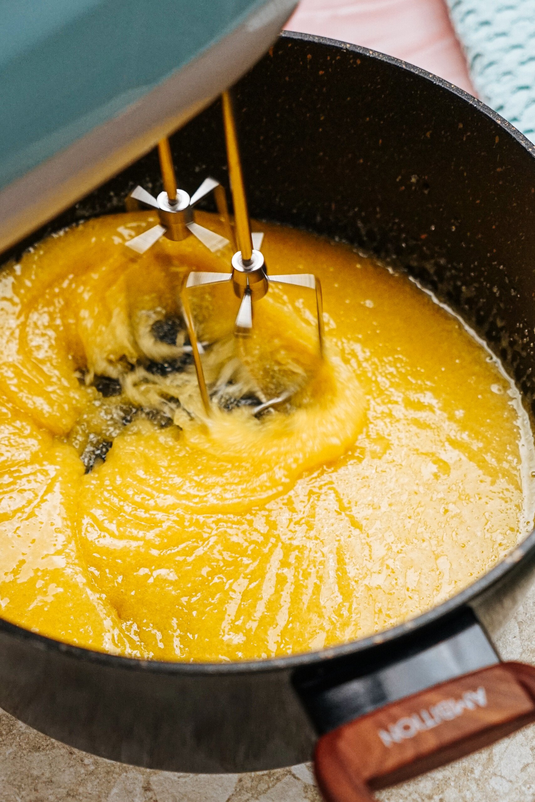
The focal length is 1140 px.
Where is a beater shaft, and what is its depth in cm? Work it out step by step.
Position in the image: (237, 181)
Edges: (226, 91), (247, 265)
Span in the image = sqrt((247 - 226)^2 + (265 - 91)^2) = 175 px
Physical span: about 6.5 cm
Distance from the camera = focal length * physical span / span in the image = 1140 * 6.5 / 175 = 42.3 cm
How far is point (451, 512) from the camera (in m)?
0.494
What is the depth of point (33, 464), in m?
0.503
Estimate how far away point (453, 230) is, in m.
0.551
